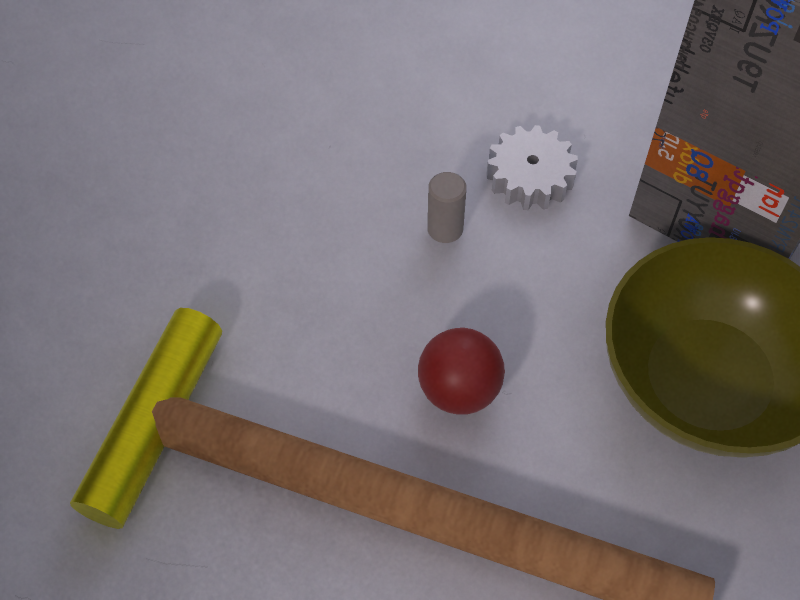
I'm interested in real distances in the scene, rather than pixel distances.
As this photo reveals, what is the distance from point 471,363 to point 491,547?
85 millimetres

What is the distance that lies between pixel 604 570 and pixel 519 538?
3.9cm

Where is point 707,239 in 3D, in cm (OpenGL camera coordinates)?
(15.6, 3.1, -53.7)

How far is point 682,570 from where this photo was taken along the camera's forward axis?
469mm

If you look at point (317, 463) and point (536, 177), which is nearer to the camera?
point (317, 463)

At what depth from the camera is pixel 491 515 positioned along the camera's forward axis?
0.479 metres

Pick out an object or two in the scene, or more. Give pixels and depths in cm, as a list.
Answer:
- cylinder (446,207): 55.6 cm
- gear (531,167): 59.5 cm

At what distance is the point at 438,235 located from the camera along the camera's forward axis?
1.902 feet

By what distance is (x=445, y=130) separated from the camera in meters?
0.628

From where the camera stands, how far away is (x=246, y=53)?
66.1 cm

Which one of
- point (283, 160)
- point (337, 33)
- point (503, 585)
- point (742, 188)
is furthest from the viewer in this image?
point (337, 33)

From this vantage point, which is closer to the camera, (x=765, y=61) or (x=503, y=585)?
(x=765, y=61)

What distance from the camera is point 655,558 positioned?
47.5 centimetres

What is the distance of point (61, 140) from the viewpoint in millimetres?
626

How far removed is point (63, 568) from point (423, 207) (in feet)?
0.879

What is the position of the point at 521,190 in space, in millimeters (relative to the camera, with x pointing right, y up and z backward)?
(68, 61, -591)

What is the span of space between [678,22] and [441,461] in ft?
1.105

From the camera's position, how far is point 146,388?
512mm
